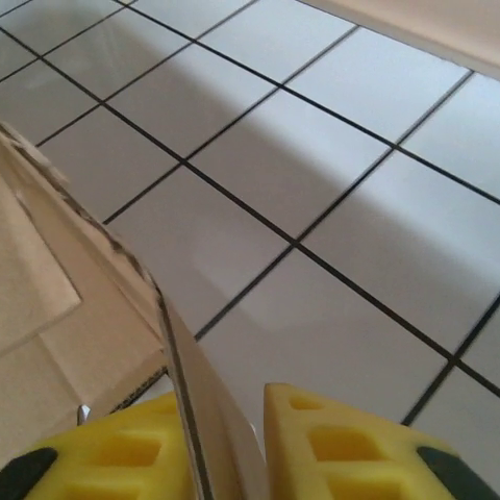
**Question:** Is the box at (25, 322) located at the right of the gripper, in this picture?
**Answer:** Nope.

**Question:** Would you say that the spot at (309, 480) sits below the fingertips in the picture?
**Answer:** Yep.

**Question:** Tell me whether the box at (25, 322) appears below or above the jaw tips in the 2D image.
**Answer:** Above.

